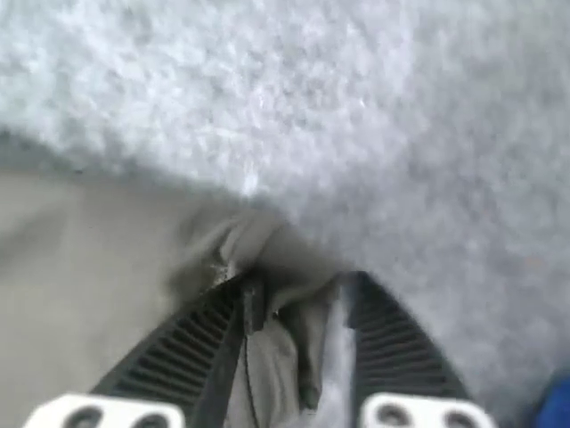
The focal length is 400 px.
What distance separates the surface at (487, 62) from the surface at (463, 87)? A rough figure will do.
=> ~8 millimetres
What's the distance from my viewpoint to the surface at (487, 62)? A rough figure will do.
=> The camera is 105 millimetres from the surface at (487, 62).
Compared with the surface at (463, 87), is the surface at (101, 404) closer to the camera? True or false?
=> True.
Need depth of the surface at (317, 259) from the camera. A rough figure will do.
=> 120 millimetres or so.
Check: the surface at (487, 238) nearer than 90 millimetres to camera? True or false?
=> False.
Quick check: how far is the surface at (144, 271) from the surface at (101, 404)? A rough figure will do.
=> Estimated: 49 millimetres.
